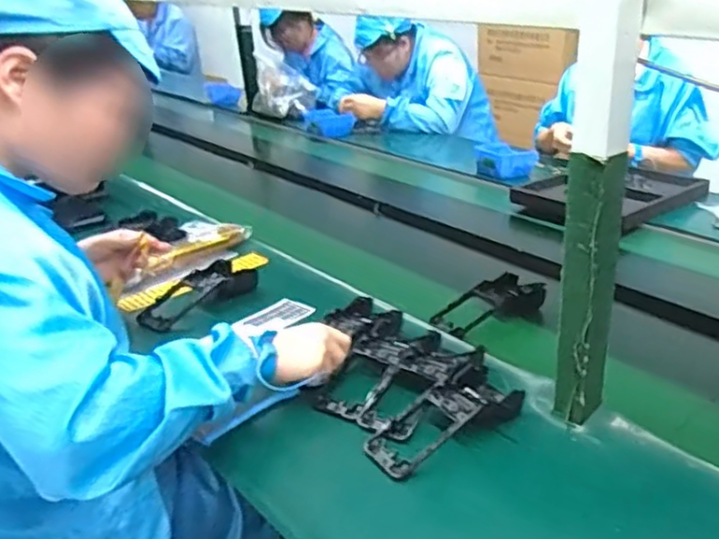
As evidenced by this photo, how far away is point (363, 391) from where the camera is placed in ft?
2.618

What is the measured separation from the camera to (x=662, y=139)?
66.12 inches

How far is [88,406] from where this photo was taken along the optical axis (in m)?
0.656

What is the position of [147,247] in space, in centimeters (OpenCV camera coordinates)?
(-30.0, -2.7, 105.9)

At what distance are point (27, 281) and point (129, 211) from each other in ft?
2.680

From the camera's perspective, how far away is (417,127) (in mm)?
2268

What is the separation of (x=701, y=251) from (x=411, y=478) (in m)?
0.844

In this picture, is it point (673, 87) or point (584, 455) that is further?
point (673, 87)

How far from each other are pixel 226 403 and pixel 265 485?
9.8 centimetres

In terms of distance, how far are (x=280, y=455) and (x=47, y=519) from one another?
0.278 metres

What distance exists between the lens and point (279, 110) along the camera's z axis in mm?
2398

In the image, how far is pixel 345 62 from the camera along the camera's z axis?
9.011 feet

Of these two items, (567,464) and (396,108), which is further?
(396,108)

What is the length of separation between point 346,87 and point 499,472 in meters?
2.195

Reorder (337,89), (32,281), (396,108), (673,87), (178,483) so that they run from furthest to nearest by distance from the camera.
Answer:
(337,89) → (396,108) → (673,87) → (178,483) → (32,281)

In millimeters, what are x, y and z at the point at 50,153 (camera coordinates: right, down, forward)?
(-338, -126, 850)

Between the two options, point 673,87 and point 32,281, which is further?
point 673,87

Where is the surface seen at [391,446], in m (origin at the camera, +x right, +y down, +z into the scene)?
(0.038, 0.193, 0.705)

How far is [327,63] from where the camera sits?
2765 mm

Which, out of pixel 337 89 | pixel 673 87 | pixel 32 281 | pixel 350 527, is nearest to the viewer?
pixel 350 527

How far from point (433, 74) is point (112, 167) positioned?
1.575 meters

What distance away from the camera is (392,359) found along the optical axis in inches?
32.57

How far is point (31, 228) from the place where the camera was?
72.2 cm
